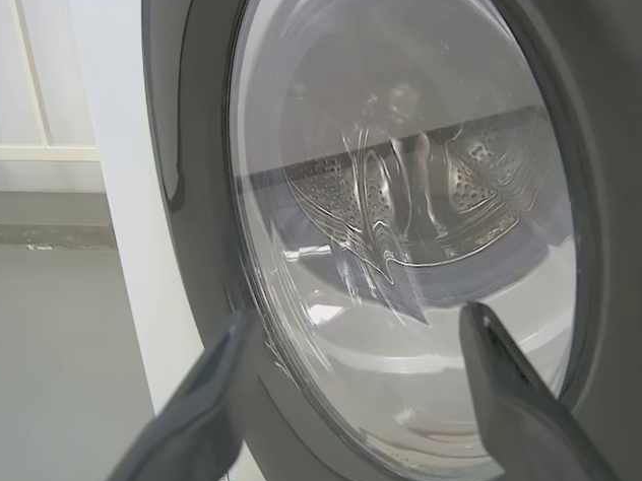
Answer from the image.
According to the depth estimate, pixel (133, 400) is 81.1 centimetres from the camera.
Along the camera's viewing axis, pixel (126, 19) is 40.2 centimetres out.
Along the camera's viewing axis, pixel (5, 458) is 72.0 centimetres out.
